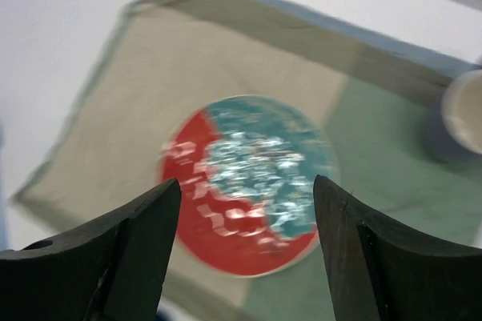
- sideways offset of the mug at pixel 468,126 from fingertips: Right by 0.21 meters.
- sideways alignment to the placemat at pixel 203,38: Left by 0.07 meters.
- TCP approach offset of the mug at pixel 468,126: 0.12 meters.
